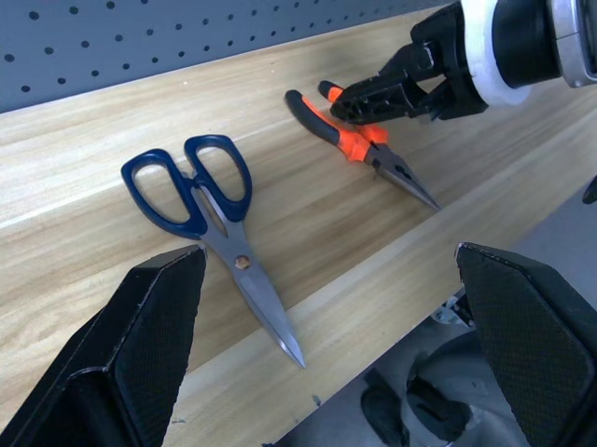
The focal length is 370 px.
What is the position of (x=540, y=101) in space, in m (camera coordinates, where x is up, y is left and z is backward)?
(0.143, -0.284, -0.423)

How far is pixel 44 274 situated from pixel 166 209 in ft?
0.267

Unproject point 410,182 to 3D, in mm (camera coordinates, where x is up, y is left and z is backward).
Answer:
(33, -89, -287)

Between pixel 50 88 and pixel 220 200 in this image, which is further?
pixel 50 88

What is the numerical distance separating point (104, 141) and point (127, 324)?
256 millimetres

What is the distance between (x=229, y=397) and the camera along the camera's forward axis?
20.3cm

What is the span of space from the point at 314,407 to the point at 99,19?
31.4 centimetres

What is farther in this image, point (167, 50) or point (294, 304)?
point (167, 50)

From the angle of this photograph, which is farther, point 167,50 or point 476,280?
point 167,50

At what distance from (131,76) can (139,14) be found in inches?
2.14

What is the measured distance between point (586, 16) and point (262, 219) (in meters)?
0.207

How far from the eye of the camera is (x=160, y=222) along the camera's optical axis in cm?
23.4

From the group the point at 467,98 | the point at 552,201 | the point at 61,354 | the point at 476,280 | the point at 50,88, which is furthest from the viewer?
the point at 552,201

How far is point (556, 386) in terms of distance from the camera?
0.065 m

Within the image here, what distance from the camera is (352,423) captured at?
2.781 ft

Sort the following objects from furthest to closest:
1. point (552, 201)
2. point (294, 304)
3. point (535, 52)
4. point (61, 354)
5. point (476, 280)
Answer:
point (552, 201)
point (294, 304)
point (535, 52)
point (476, 280)
point (61, 354)

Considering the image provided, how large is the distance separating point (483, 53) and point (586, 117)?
1.130 ft

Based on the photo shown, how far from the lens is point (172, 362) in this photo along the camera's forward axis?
7.9 cm

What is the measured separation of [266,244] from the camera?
26.0 cm

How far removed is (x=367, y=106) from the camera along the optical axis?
0.255m

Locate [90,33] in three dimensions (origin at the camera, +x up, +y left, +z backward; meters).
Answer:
(0.148, 0.160, -0.281)

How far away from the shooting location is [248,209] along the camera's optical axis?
0.272 m

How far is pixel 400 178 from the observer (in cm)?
28.8
